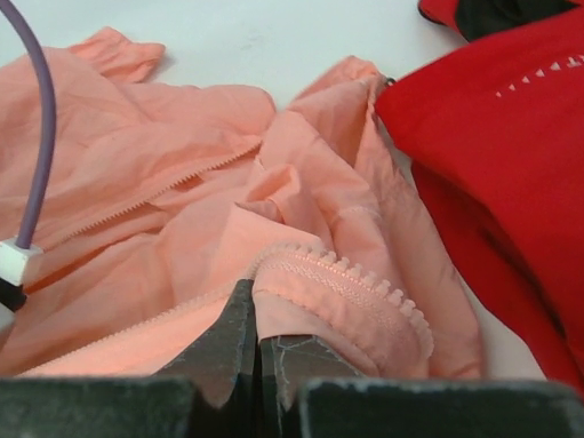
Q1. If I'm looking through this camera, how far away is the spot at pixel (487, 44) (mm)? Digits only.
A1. 346

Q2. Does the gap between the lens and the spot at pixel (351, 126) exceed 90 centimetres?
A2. No

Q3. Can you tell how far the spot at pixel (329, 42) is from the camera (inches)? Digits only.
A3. 20.2

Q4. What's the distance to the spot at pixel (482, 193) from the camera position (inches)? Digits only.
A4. 10.5

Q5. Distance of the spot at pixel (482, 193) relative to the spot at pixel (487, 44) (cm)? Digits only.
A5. 13.6

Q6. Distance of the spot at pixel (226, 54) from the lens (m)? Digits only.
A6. 0.520

